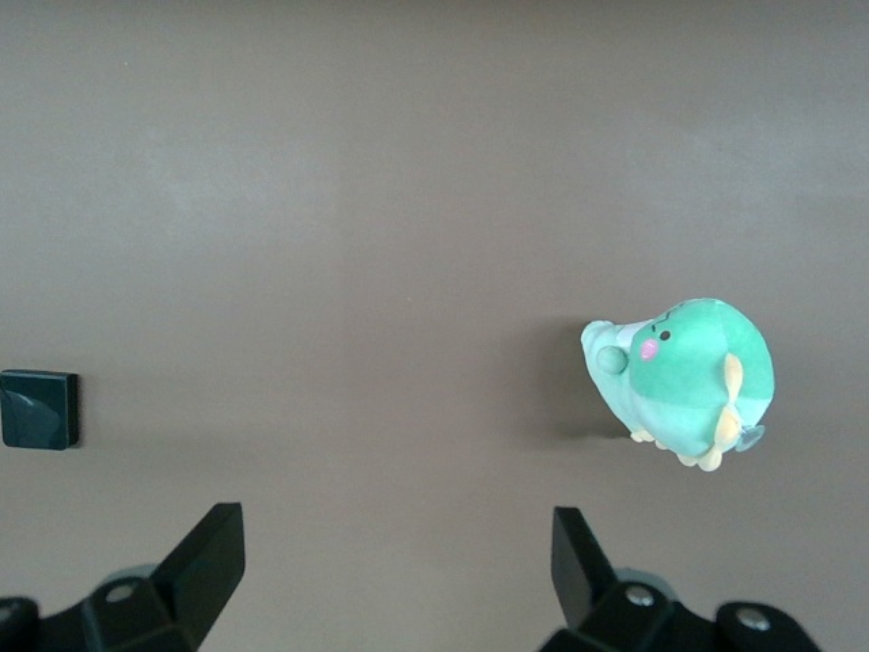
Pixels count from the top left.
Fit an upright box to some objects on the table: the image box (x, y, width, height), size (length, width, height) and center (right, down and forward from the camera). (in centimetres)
- teal plush toy: [581, 299, 193, 172], [11.3, 11.3, 18.8], [20.5, 3.9, 46.5] cm

